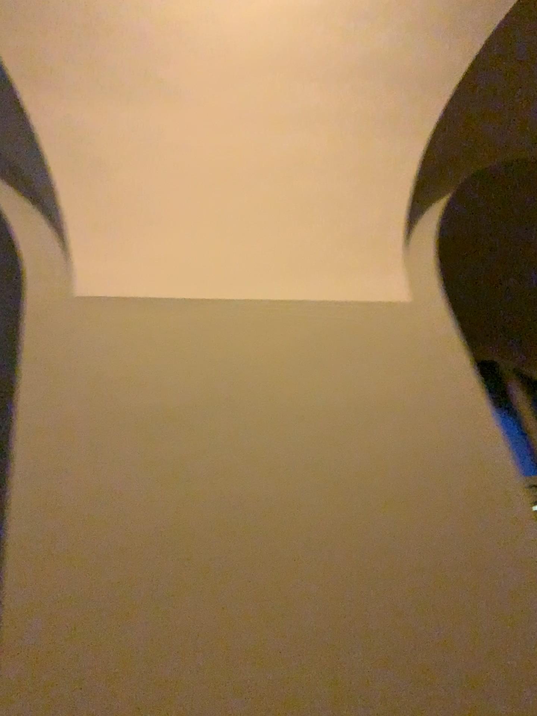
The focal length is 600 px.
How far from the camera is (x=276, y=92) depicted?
243cm

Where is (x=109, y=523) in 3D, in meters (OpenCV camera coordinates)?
(-0.42, 0.46, 1.59)

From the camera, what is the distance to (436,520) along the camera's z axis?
6.04 ft

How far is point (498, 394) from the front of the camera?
427 cm

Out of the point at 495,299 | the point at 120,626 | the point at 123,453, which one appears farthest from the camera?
the point at 495,299

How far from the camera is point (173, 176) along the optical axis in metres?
2.31

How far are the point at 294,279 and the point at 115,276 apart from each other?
671 mm

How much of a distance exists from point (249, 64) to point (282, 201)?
56 centimetres

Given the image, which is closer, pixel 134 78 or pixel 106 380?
pixel 106 380

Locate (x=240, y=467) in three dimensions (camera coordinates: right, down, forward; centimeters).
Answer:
(-8, 35, 179)

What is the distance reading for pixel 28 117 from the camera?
85.4 inches

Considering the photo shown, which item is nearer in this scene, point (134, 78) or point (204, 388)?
point (204, 388)

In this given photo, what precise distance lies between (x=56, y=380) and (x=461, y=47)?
2217 millimetres

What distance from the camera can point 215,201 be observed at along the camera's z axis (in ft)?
7.66

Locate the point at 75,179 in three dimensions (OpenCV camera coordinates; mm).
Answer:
(-705, -631, 2189)

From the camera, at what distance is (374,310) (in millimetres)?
2316

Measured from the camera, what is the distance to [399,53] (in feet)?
8.35

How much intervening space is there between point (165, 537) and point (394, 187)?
1.77m

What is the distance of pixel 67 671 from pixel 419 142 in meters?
2.37

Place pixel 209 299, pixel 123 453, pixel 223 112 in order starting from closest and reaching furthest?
pixel 123 453 → pixel 209 299 → pixel 223 112

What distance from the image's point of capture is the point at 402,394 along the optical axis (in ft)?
6.90

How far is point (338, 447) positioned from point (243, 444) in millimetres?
312

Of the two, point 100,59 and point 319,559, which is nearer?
point 319,559
